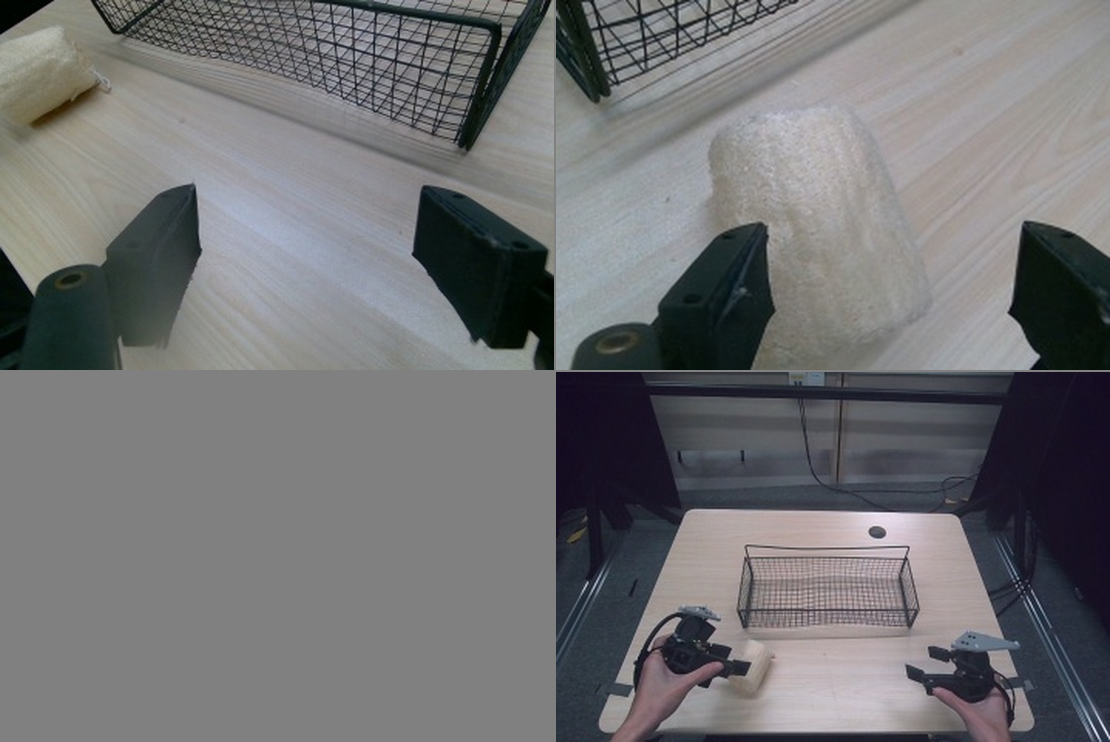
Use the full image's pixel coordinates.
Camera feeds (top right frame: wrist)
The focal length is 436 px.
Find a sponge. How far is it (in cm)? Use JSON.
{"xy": [827, 229], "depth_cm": 12.7}
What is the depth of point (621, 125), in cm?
17.2
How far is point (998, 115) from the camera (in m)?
0.241
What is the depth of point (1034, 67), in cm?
26.0
